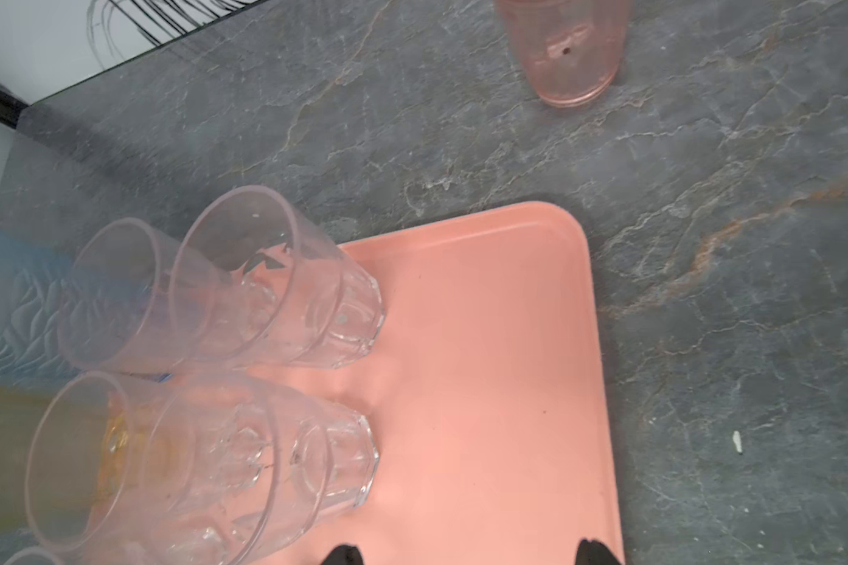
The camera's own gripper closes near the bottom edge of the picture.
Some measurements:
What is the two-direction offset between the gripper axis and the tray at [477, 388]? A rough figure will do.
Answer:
right 1 centimeter and down 5 centimeters
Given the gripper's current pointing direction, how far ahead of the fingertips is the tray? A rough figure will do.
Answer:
14 centimeters
